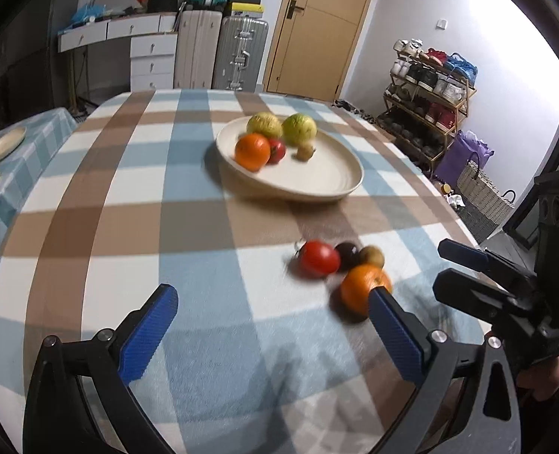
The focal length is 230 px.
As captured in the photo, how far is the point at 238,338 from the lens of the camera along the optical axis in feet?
0.469

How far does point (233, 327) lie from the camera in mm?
147

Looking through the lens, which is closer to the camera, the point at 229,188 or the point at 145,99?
the point at 229,188

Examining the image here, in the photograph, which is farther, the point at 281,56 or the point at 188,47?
the point at 281,56

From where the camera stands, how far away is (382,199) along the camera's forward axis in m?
0.306

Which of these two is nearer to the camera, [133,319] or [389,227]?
[133,319]

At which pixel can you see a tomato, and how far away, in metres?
(318, 257), 0.178 metres

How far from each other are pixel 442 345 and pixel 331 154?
0.325 meters

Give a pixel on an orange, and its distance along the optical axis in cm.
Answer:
(362,285), 16.0 cm

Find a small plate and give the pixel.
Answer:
[5, 146]

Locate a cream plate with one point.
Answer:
(315,174)

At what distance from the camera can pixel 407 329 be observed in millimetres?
74

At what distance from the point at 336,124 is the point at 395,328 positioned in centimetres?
49.4

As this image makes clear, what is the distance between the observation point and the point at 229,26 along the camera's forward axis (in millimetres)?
1115

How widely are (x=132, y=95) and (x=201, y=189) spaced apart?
1.354 feet

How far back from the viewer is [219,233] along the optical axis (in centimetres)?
20.0

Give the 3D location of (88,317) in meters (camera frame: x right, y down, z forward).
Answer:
(-0.138, 0.068, 0.114)

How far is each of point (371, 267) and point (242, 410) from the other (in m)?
0.142

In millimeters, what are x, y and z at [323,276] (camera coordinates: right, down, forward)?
(38, 43, 195)

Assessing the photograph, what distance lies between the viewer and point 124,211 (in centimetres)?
18.6

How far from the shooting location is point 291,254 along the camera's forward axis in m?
0.204
